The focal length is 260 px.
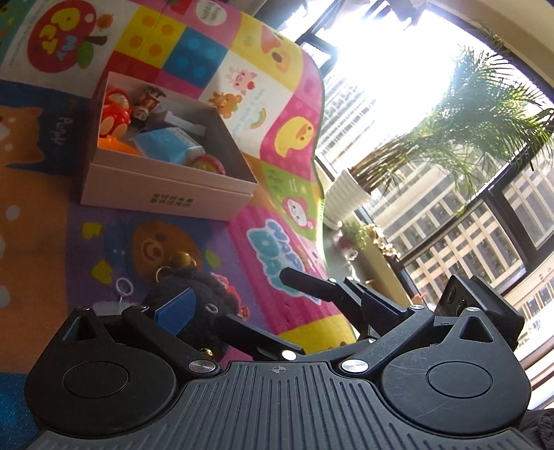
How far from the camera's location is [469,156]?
1402mm

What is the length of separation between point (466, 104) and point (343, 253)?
4.661ft

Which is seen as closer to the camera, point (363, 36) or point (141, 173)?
point (141, 173)

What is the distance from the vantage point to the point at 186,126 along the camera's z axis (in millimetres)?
348

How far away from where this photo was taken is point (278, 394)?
51 millimetres

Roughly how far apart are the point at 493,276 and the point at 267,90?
85.78 inches

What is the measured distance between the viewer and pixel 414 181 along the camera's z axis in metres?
1.874

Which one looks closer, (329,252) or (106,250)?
(106,250)

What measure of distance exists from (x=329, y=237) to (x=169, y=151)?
5.605 ft

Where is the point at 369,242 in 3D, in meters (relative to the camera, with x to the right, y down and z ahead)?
(0.723, 0.106, 1.941)

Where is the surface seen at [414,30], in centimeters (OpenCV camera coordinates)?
(134.4, -194.0, 170.7)

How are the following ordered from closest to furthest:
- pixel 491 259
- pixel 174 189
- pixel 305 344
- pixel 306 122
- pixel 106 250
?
1. pixel 106 250
2. pixel 174 189
3. pixel 305 344
4. pixel 306 122
5. pixel 491 259

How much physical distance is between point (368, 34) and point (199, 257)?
292.8 cm

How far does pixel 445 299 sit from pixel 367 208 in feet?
6.884

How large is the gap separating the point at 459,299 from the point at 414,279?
2100mm

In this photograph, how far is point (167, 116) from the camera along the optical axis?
321 millimetres

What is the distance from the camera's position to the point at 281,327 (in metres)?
0.276

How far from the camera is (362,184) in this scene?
175.3 cm

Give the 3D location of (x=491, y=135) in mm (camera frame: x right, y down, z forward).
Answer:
(1374, -596, 1155)

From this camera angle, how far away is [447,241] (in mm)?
1764

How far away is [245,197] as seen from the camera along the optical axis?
0.313 meters

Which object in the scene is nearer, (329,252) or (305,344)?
(305,344)

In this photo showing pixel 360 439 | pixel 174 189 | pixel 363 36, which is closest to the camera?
pixel 360 439
